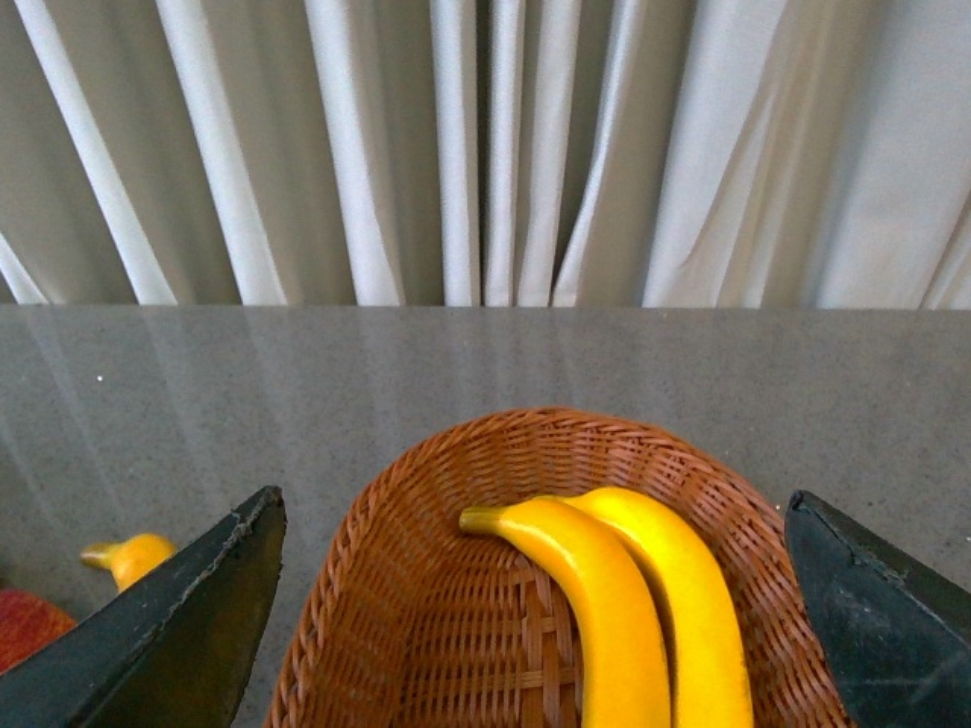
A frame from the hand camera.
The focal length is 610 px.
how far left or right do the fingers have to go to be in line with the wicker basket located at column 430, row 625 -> left 3.8 centimeters
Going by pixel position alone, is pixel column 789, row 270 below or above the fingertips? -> above
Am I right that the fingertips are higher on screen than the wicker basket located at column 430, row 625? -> yes
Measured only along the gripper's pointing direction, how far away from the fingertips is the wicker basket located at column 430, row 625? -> ~13.6 centimeters
